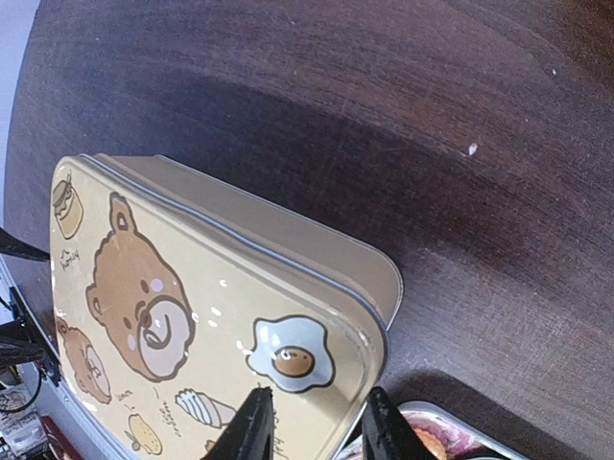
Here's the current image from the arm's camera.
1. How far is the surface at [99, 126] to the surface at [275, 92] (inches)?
It comes to 6.8 in.
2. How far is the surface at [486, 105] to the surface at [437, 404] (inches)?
It comes to 5.7 in.
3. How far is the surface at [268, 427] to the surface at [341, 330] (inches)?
It comes to 1.5 in.
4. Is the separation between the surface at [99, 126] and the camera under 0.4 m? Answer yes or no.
yes
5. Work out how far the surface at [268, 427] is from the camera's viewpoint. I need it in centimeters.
About 8.3 cm from the camera.
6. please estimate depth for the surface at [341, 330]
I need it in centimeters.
Estimated at 9.0 cm.
